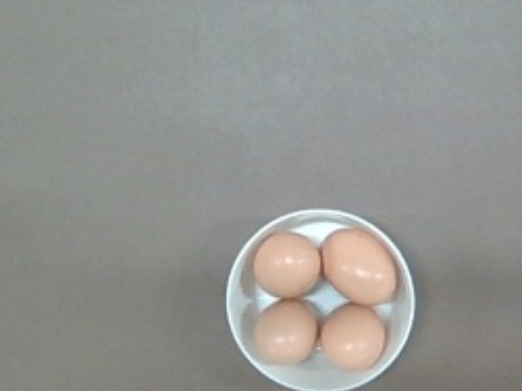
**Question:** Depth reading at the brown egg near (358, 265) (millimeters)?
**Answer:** 507 millimetres

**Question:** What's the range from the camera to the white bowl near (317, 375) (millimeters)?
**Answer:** 519 millimetres

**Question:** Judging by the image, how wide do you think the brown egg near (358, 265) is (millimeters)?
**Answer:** 45 millimetres

